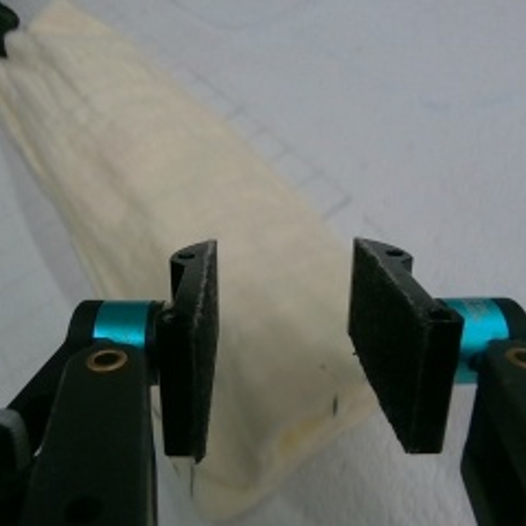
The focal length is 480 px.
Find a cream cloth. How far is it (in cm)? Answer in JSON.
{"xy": [156, 183], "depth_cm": 20.4}
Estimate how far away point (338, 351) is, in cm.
14.9
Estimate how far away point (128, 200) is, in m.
0.202
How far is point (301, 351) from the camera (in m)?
0.151
